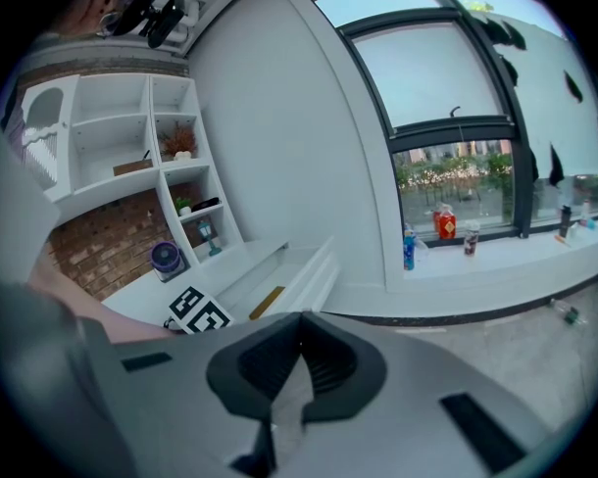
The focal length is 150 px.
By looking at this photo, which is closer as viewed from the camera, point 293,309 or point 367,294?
point 293,309

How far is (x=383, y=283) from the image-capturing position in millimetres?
714

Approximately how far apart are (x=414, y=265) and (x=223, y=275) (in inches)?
35.30

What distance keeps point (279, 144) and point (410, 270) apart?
0.93m

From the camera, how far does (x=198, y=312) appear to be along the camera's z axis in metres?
0.19

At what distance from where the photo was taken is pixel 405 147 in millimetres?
619

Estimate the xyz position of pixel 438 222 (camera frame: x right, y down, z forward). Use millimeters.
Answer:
(858, -98, 699)

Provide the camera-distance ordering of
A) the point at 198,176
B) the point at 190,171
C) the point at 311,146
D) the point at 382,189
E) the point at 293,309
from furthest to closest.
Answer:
the point at 198,176, the point at 190,171, the point at 311,146, the point at 382,189, the point at 293,309

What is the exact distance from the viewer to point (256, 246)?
0.69 m

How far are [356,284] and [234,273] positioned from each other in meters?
0.64

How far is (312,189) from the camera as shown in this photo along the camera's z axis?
2.228 feet

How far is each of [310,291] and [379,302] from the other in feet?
2.04

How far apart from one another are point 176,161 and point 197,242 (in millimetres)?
500

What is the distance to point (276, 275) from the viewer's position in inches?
24.28

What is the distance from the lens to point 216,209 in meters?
0.76

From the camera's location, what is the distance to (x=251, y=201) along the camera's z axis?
85.0 centimetres

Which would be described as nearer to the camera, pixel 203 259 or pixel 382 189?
pixel 382 189

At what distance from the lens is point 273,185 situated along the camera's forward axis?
0.75m

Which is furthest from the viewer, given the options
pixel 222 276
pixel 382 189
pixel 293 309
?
pixel 382 189

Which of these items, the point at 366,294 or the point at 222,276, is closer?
the point at 222,276

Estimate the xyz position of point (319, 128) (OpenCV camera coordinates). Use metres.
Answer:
(0.086, -0.485, 0.556)

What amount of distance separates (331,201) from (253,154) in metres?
0.50

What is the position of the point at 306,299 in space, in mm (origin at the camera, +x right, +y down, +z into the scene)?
(18, 149, 350)
